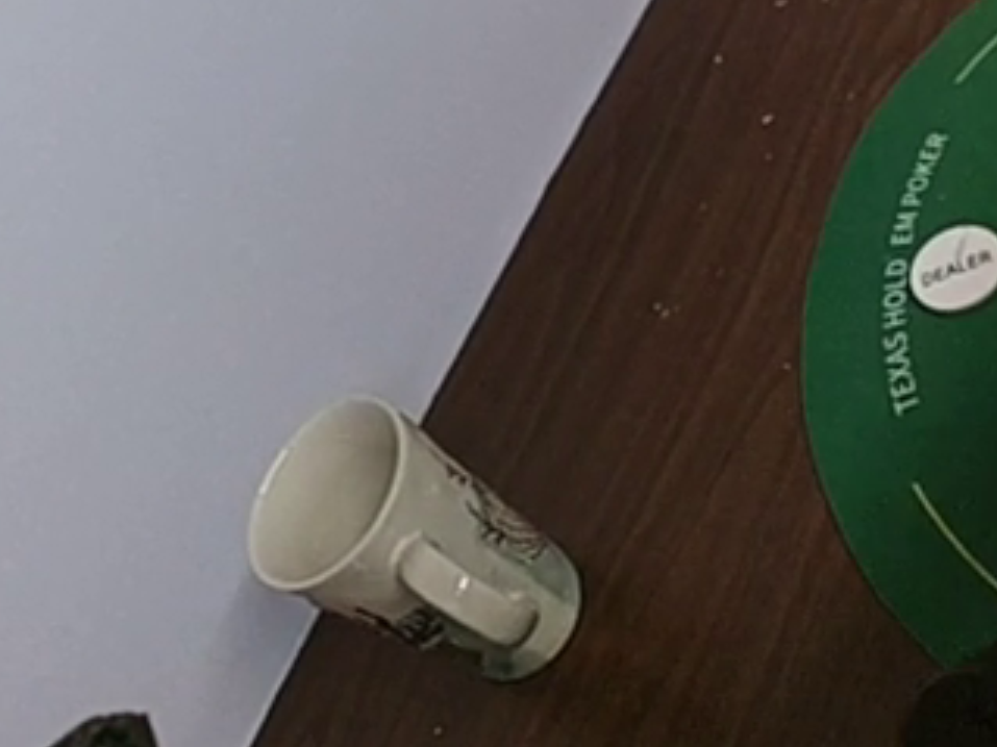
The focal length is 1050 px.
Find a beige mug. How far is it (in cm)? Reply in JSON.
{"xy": [379, 536], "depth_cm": 38.5}
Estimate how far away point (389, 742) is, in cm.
49.2
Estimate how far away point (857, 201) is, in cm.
53.4
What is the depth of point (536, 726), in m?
0.451
